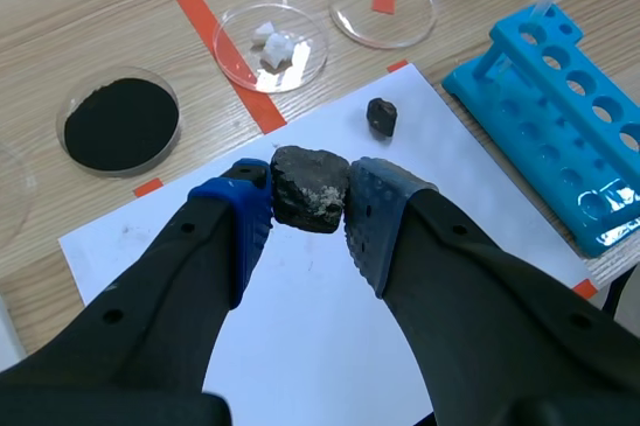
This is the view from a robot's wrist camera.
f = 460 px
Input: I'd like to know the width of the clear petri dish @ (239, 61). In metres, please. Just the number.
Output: 0.093
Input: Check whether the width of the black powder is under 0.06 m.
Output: No
